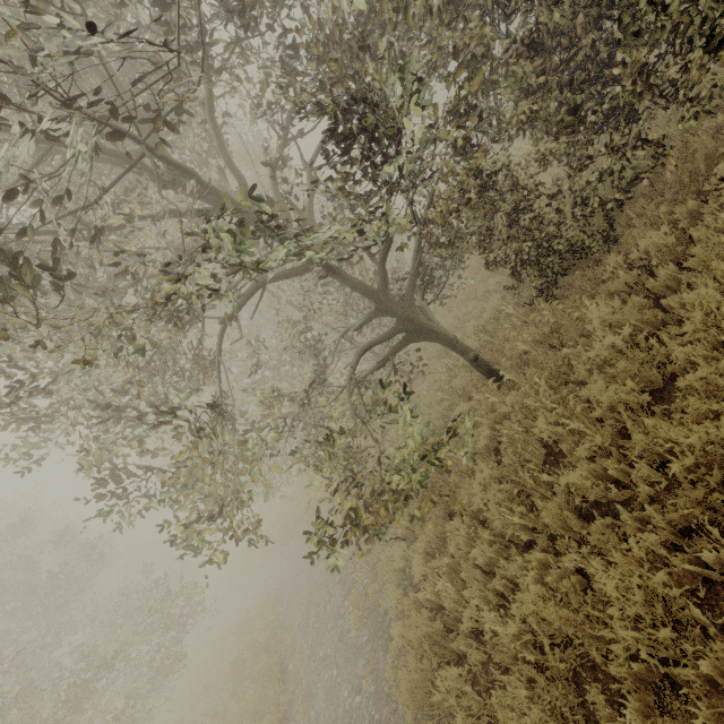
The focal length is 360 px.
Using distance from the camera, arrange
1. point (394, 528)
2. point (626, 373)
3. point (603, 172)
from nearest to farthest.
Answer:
point (626, 373), point (603, 172), point (394, 528)

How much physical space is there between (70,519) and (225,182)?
32.7m

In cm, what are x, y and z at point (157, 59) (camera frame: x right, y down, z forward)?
(-238, -353, 423)

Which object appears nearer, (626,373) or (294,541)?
(626,373)

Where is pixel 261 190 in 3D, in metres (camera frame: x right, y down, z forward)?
(-2.54, -4.35, 9.18)

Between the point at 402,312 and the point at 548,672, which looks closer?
the point at 548,672

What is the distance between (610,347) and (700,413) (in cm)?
138

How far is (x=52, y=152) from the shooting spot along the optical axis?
502cm

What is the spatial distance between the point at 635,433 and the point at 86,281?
5.64 m

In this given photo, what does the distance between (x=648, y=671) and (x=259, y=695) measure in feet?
31.4

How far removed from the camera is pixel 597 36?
468 centimetres

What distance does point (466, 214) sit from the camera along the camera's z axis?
505cm

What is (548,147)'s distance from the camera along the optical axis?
552cm

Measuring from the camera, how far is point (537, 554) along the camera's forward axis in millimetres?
4039

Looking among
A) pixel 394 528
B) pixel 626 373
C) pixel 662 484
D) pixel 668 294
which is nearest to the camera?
pixel 662 484

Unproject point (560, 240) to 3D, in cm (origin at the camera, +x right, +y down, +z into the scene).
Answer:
(303, -186, 553)

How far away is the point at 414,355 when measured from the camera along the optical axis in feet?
37.7

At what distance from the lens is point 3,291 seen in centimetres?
257

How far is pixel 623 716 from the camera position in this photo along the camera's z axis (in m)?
2.90

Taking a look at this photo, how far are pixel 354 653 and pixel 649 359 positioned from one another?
702 cm

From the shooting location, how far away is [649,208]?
5.44m

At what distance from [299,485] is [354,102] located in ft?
57.2

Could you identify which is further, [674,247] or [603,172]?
[603,172]
